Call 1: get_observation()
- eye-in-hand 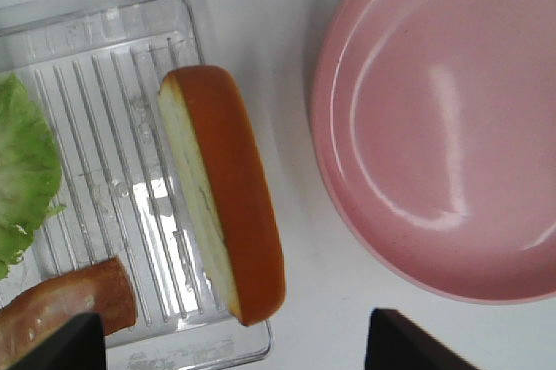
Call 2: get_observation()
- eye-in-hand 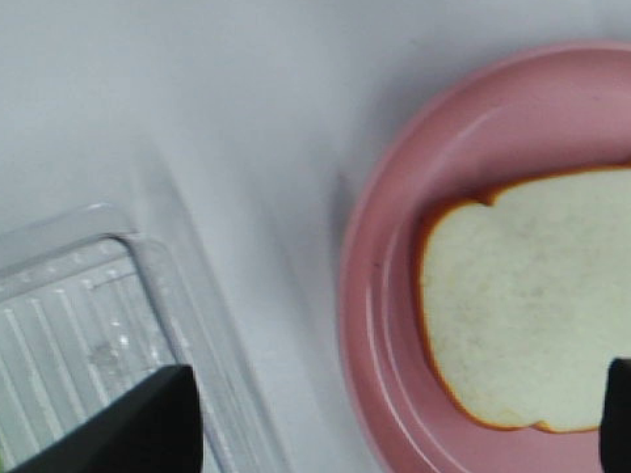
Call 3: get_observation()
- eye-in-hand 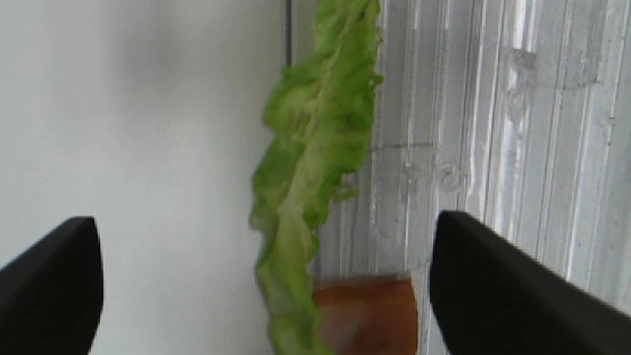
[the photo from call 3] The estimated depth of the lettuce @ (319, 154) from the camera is 192mm.
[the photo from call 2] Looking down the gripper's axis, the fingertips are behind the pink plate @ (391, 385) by 124mm.
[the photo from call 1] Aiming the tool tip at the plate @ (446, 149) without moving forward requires 126mm to the right and 6mm up.
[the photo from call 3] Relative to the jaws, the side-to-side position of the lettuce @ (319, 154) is 20mm to the right.
